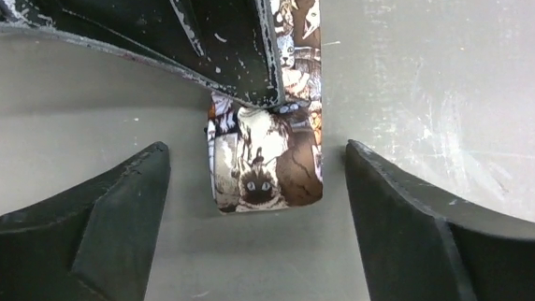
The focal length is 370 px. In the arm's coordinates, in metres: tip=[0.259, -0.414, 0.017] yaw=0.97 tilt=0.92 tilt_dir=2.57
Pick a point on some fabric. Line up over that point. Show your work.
Fabric: pixel (264, 150)
Spot straight below the gripper: (255, 151)
Offset right in the image: about 0.003 m
Offset up in the image: about 0.002 m
Image right, in the arm's axes = (cos(yaw), sin(yaw)) = (cos(0.97), sin(0.97)) = (0.565, 0.825)
Image up, in the arm's axes = (-sin(yaw), cos(yaw)) = (-0.825, 0.565)
Move = offset right * image right + offset up * image up = 0.003 * (0.565, 0.825) + 0.002 * (-0.825, 0.565) = (0.000, 0.004) m
Target = tip + move = (0.259, -0.414) + (0.000, 0.004) = (0.259, -0.410) m
Length of the move = sqrt(0.000^2 + 0.004^2) = 0.004 m
Lined up to begin with (within 0.02 m)? 0.004 < 0.02, so yes
